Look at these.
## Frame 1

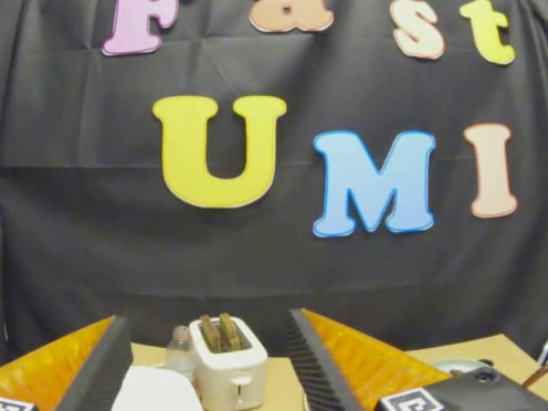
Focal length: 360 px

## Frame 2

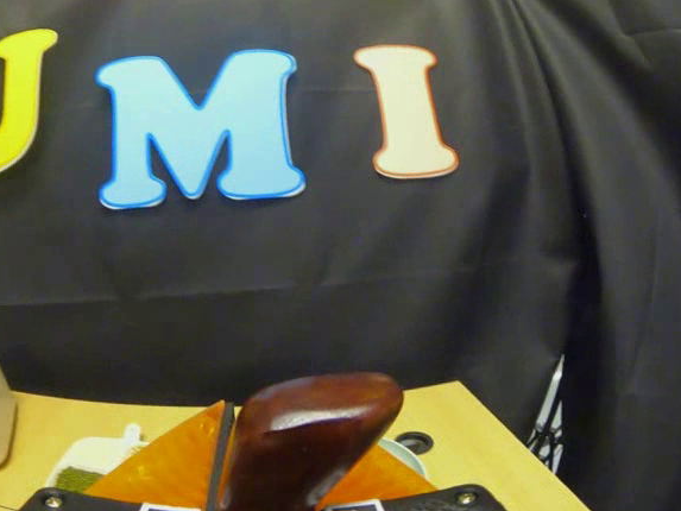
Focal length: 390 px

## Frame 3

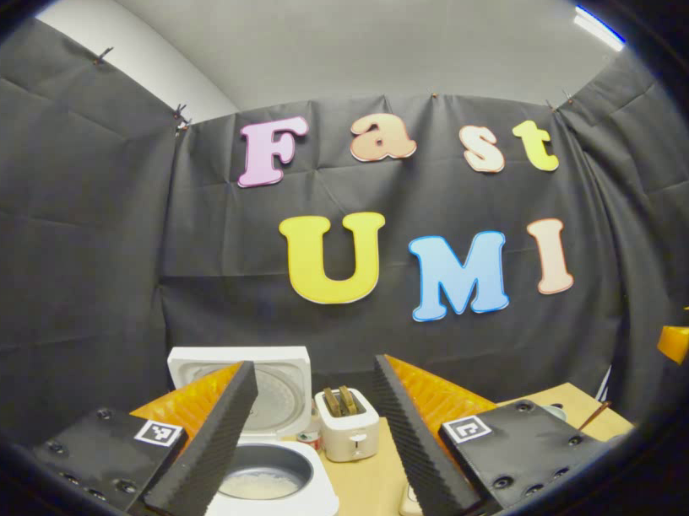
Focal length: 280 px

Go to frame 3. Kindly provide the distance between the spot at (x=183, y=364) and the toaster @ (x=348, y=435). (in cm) 40.4 centimetres
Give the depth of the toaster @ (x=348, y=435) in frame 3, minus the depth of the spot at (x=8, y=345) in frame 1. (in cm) -40.3 centimetres
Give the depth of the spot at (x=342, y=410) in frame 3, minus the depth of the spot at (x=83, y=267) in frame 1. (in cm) -33.5 centimetres
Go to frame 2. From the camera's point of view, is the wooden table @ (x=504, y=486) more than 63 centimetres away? no
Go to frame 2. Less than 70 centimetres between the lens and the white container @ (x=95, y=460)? yes
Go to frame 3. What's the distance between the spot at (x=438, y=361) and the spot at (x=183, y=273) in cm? 103.2 centimetres
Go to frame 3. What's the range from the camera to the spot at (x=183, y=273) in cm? 93.5 centimetres
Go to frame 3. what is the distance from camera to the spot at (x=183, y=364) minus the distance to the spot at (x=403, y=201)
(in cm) -55.5 centimetres
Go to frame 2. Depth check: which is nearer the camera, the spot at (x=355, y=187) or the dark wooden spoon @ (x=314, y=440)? the dark wooden spoon @ (x=314, y=440)
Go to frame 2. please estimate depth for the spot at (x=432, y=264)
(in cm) 66.4 centimetres
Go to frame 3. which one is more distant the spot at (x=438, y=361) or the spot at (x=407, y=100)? the spot at (x=407, y=100)
